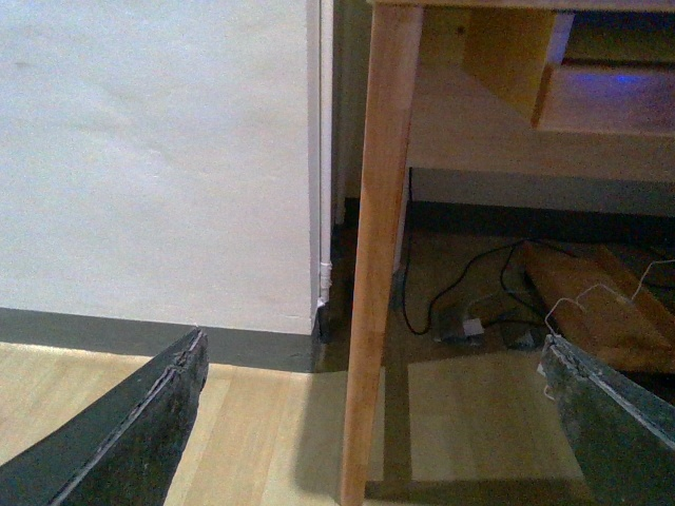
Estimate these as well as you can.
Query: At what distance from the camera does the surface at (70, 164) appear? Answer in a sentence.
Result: From the viewpoint of this photo, the surface at (70, 164) is 73.1 cm away.
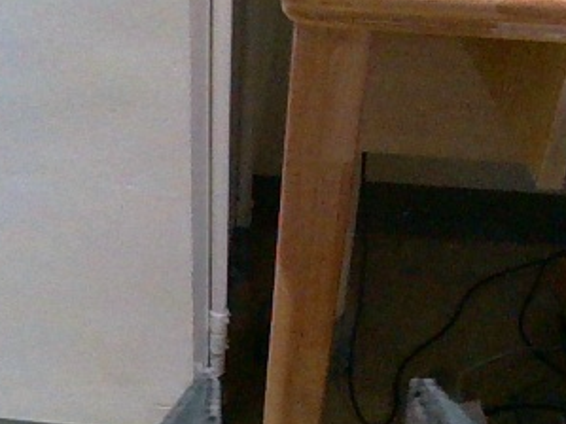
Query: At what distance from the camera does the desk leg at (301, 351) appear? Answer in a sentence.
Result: From the viewpoint of this photo, the desk leg at (301, 351) is 46.9 cm away.
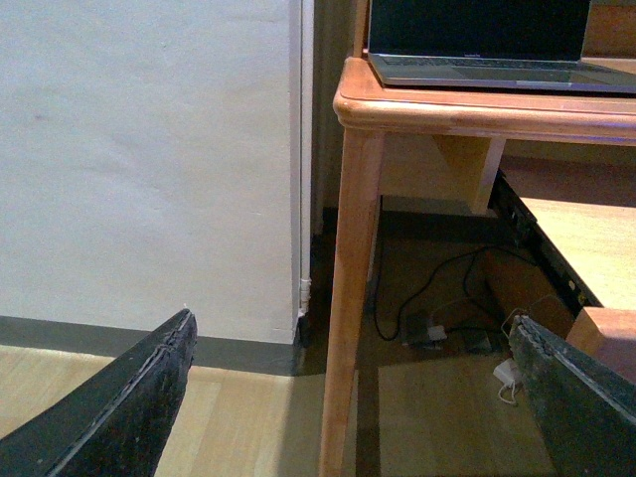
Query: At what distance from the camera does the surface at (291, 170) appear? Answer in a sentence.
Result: From the viewpoint of this photo, the surface at (291, 170) is 72.0 cm away.
